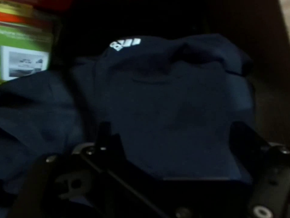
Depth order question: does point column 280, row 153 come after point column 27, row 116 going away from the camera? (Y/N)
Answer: N.
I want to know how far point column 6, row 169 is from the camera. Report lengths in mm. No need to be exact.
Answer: Approx. 178 mm.
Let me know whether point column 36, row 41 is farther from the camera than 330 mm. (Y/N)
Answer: N.
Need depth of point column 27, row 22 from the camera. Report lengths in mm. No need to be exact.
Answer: Approx. 185 mm.
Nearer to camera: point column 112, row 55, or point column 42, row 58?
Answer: Point column 112, row 55.
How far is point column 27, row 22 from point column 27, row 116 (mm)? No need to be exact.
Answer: Approx. 81 mm.
